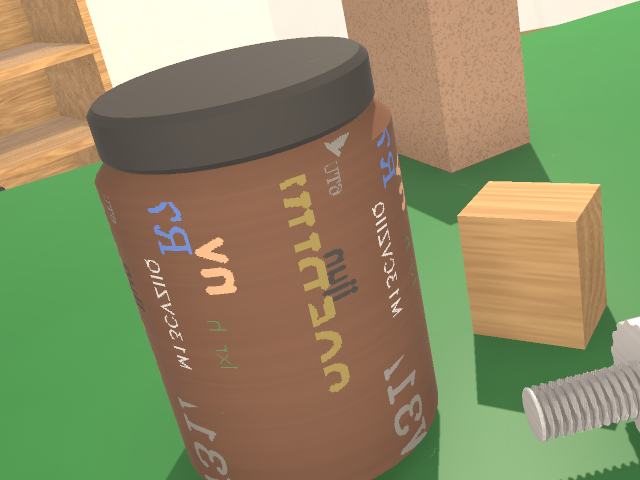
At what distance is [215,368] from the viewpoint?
20.7cm

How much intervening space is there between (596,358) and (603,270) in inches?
1.46

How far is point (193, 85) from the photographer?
207mm

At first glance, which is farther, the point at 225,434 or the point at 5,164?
the point at 5,164

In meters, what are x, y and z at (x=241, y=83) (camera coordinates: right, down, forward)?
(-0.020, -0.040, 0.197)

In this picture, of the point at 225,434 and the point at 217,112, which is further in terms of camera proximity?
the point at 225,434

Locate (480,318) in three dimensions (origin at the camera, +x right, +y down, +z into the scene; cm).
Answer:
(6.0, 2.9, 28.8)

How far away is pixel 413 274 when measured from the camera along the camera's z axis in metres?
0.23

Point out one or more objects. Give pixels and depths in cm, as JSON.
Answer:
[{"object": "block", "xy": [535, 261], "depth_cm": 26.4}]

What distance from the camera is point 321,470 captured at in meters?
0.22

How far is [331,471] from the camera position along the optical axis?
0.22 m

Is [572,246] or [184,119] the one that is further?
[572,246]

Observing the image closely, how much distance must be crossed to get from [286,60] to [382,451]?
114 mm

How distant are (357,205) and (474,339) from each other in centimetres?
11.4

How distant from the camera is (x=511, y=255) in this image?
26.8 cm

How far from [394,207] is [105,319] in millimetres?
202

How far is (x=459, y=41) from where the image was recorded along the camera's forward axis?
1.383ft

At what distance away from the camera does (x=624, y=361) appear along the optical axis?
0.23m
